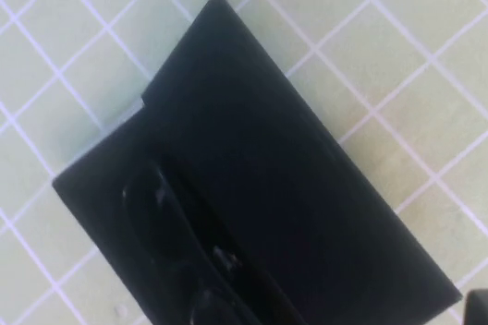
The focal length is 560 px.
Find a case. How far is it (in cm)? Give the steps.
Location: (305, 247)
Edge pixels: (139, 305), (338, 146)
Size in the image = sqrt((338 - 139)^2 + (305 - 146)^2) = 255 px
Physical size: about 12.3 cm
Distance = focal length * physical size / size in the image = 560 * 12.3 / 255 = 27.0 cm
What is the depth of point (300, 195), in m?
0.247
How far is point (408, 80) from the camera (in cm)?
30.0
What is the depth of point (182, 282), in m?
0.273
